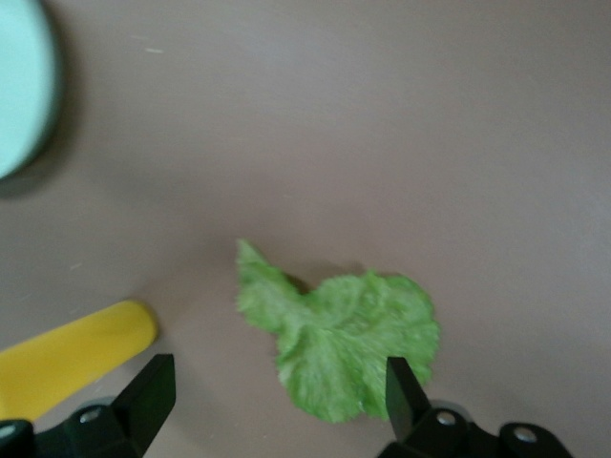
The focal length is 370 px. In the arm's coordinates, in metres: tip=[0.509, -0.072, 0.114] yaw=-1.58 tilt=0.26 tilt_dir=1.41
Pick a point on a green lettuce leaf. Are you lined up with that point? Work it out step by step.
Green lettuce leaf: at (338, 331)
Spot straight below the gripper: (328, 302)
Gap right in the picture: about 0.006 m
Gap up in the picture: about -0.022 m
Picture right, in the arm's axes = (cos(yaw), sin(yaw)) = (cos(-1.58), sin(-1.58)) = (-0.009, -1.000)
Picture up, in the arm's axes = (-sin(yaw), cos(yaw)) = (1.000, -0.009)
Move = gap right * picture right + gap up * picture up = 0.006 * (-0.009, -1.000) + (-0.022) * (1.000, -0.009) = (-0.022, -0.006) m
Target = tip + move = (0.509, -0.072) + (-0.022, -0.006) = (0.487, -0.078) m
Distance to move = sqrt((-0.022)^2 + (-0.006)^2) = 0.023 m
Lined up (within 0.02 m)? 0.023 >= 0.02, so no
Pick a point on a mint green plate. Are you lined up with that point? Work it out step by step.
Mint green plate: at (29, 54)
Spot straight below the gripper: (328, 302)
Gap right in the picture: about -0.266 m
Gap up in the picture: about 0.204 m
Picture right, in the arm's axes = (cos(yaw), sin(yaw)) = (cos(-1.58), sin(-1.58)) = (-0.009, -1.000)
Picture up, in the arm's axes = (-sin(yaw), cos(yaw)) = (1.000, -0.009)
Move = gap right * picture right + gap up * picture up = -0.266 * (-0.009, -1.000) + 0.204 * (1.000, -0.009) = (0.206, 0.264) m
Target = tip + move = (0.509, -0.072) + (0.206, 0.264) = (0.715, 0.192) m
Distance to move = sqrt(0.206^2 + 0.264^2) = 0.335 m
Lined up (within 0.02 m)? 0.335 >= 0.02, so no
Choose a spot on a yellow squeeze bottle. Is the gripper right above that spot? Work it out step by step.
Yellow squeeze bottle: at (48, 367)
Spot straight below the gripper: (328, 302)
Gap right in the picture: about -0.159 m
Gap up in the picture: about -0.027 m
Picture right, in the arm's axes = (cos(yaw), sin(yaw)) = (cos(-1.58), sin(-1.58)) = (-0.009, -1.000)
Picture up, in the arm's axes = (-sin(yaw), cos(yaw)) = (1.000, -0.009)
Move = gap right * picture right + gap up * picture up = -0.159 * (-0.009, -1.000) + (-0.027) * (1.000, -0.009) = (-0.026, 0.159) m
Target = tip + move = (0.509, -0.072) + (-0.026, 0.159) = (0.483, 0.087) m
Distance to move = sqrt((-0.026)^2 + 0.159^2) = 0.161 m
Lined up (within 0.02 m)? 0.161 >= 0.02, so no
